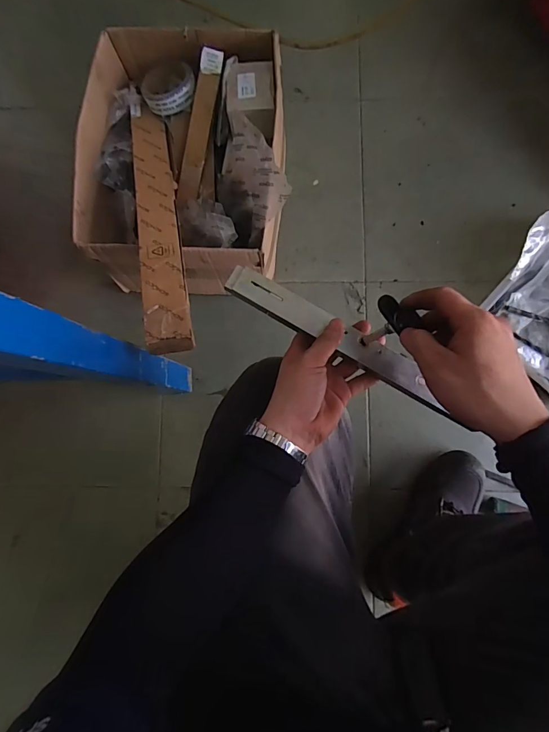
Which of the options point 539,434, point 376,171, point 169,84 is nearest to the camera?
point 539,434

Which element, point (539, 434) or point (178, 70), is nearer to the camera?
point (539, 434)

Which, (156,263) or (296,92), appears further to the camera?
(296,92)

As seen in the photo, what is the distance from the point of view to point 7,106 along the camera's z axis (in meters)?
0.949

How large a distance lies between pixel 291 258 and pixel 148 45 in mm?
445

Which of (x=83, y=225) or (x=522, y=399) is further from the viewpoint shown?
(x=83, y=225)

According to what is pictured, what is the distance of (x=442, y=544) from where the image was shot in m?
0.537

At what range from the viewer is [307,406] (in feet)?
1.258

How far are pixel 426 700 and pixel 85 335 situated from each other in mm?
490

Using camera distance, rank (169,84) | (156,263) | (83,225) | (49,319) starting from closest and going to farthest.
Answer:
(49,319) → (156,263) → (83,225) → (169,84)

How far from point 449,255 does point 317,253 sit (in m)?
0.268

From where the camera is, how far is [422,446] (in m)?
0.751

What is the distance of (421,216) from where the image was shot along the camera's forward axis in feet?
2.698

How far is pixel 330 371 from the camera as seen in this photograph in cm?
44.8

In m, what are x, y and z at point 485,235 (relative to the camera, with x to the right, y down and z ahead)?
(0.432, -0.267, 0.817)

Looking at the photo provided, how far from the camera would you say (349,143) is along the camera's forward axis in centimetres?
85.4

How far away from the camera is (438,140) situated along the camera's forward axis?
0.831 meters

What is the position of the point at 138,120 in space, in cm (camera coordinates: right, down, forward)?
(-24.5, -44.3, 72.3)

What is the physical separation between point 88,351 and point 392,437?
1.812 ft

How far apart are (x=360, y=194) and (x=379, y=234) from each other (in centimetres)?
9.8

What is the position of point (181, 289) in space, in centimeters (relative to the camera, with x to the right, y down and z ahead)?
(-13.0, -10.7, 55.6)

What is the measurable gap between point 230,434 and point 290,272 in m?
0.487

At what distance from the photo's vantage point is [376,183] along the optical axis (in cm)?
83.8
